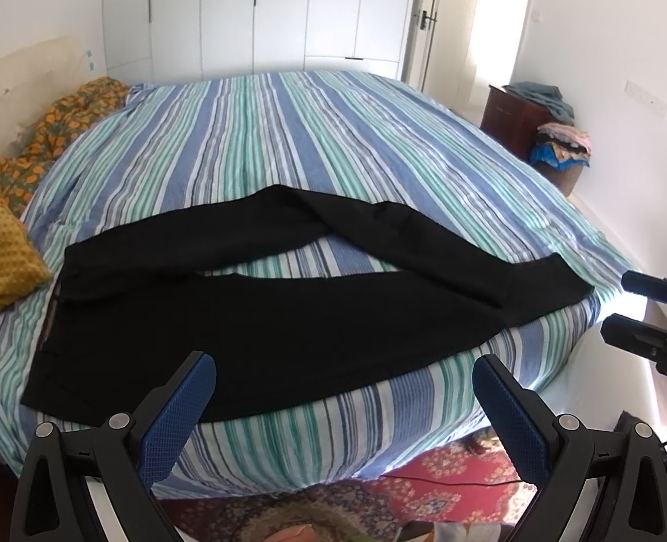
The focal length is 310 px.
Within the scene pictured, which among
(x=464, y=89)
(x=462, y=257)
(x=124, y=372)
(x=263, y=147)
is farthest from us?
(x=464, y=89)

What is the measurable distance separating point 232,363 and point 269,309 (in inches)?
3.44

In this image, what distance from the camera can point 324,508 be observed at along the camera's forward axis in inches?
21.58

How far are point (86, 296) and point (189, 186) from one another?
1.030ft

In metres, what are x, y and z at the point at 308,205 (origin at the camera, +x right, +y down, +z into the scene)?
(-0.043, -0.115, 0.537)

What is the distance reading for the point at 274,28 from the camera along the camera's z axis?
1.52m

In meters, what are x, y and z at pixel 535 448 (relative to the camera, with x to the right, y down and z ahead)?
(0.057, 0.051, 0.064)

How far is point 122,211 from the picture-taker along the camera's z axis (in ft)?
1.68

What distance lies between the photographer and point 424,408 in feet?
1.02

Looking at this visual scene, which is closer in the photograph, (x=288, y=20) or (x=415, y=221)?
(x=415, y=221)

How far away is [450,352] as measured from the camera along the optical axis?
33.0 cm

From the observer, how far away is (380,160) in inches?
27.69

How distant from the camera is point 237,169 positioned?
2.072 feet

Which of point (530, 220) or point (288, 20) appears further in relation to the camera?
point (288, 20)

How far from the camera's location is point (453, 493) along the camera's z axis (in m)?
0.57

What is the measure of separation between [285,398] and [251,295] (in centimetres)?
15.4

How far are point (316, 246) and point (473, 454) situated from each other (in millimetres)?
662
